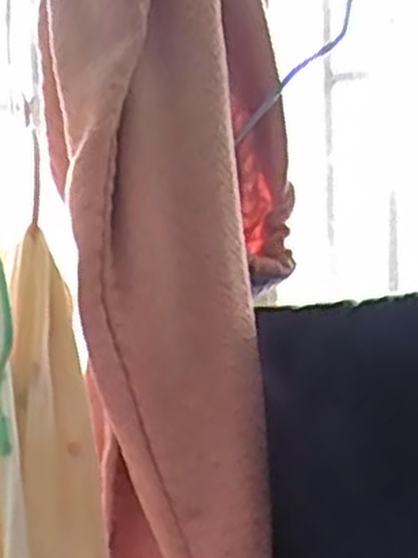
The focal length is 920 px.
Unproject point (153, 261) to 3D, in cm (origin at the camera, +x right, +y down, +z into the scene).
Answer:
(-2.6, -0.8, 43.4)

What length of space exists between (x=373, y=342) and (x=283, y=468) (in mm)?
86

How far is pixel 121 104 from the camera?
0.427 m

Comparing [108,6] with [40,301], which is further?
[108,6]

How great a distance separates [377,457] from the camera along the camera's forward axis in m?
0.417

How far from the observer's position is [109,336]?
42.5 centimetres

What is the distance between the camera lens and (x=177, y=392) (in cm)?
42.5

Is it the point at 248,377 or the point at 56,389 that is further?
the point at 248,377

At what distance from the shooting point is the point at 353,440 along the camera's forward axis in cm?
42.9

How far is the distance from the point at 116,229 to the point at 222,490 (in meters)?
0.133

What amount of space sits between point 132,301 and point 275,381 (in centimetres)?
9.1

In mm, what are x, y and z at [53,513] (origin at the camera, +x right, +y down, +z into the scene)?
(-63, 95, 360)

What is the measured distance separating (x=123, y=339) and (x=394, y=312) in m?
0.122

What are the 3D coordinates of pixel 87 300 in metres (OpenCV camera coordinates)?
(-0.056, 0.010, 0.427)

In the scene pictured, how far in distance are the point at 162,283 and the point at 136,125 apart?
0.244 ft

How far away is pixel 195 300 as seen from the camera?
0.434m

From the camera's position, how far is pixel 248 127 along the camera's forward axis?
0.514m

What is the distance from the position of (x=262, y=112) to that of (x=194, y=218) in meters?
0.097

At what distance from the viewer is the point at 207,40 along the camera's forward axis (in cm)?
45.4

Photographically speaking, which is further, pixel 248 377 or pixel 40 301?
pixel 248 377

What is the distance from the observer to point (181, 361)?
427 mm
